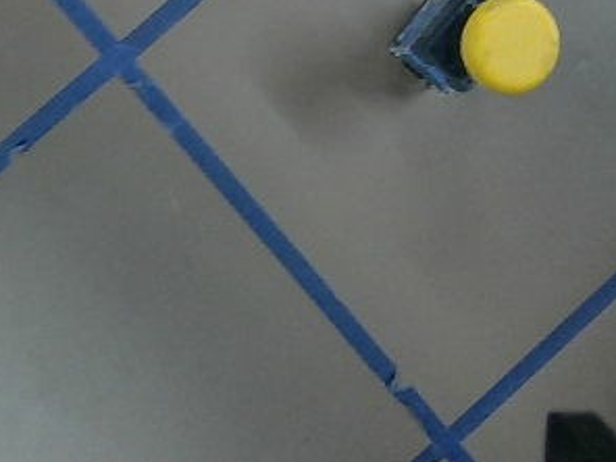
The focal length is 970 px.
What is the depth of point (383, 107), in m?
0.44
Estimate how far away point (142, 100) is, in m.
0.42
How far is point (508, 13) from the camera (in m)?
0.36
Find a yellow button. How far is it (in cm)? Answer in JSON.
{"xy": [512, 38], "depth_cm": 36.2}
